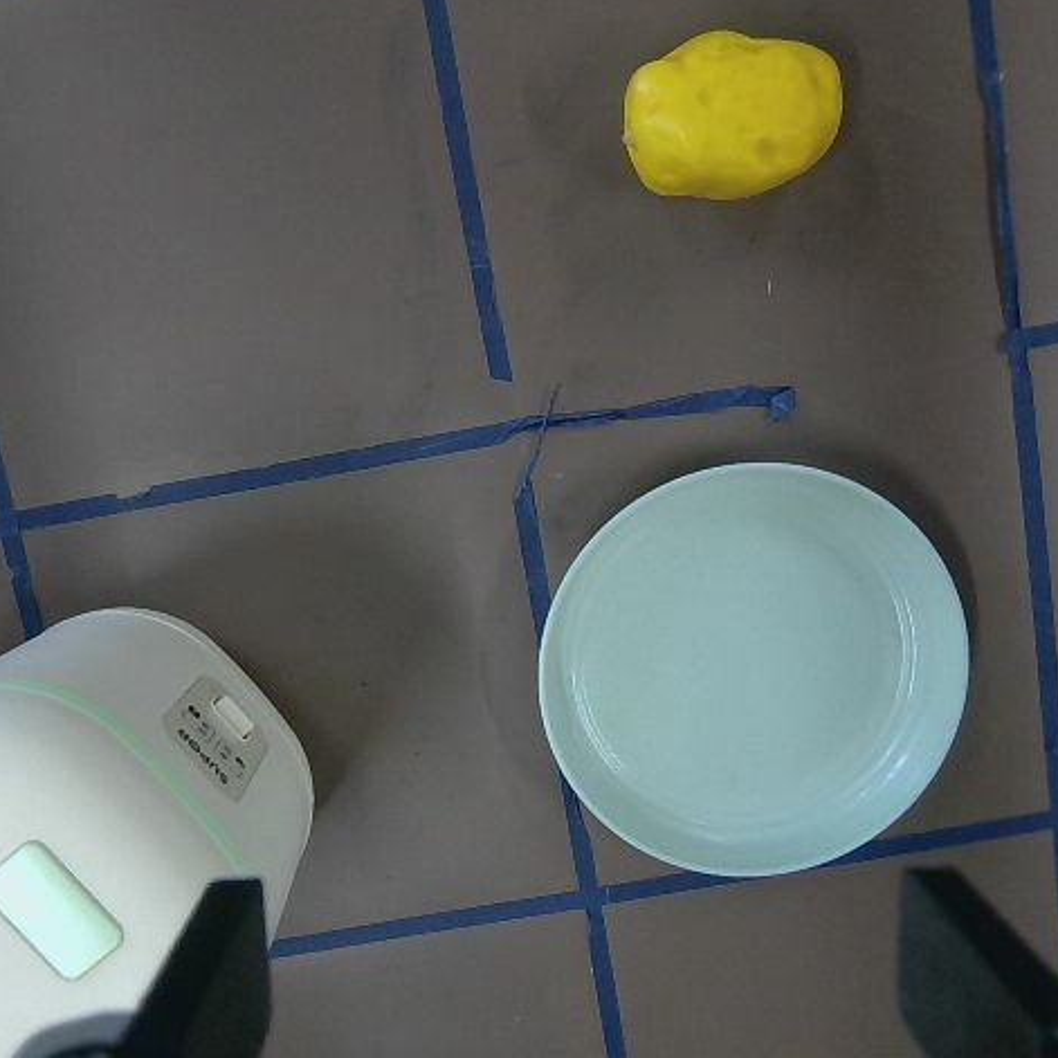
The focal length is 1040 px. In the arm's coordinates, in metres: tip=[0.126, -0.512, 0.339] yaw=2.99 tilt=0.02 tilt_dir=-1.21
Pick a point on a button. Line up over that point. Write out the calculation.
Button: pixel (52, 906)
Spot straight below the gripper: (533, 573)
Offset right in the picture ≈ -0.156 m
Offset up in the picture ≈ -0.075 m
Picture right, in the arm's axes = (cos(yaw), sin(yaw)) = (cos(2.99), sin(2.99)) = (-0.989, 0.151)
Picture up, in the arm's axes = (-sin(yaw), cos(yaw)) = (-0.151, -0.989)
Move = offset right × picture right + offset up × picture up = -0.156 × (-0.989, 0.151) + (-0.075) × (-0.151, -0.989) = (0.166, 0.051) m
Goal = tip + move = (0.126, -0.512) + (0.166, 0.051) = (0.292, -0.461) m
Distance to move = √(0.166² + 0.051²) = 0.174 m
Lined up before moving (within 0.02 m)? 0.174 ≥ 0.02, so no
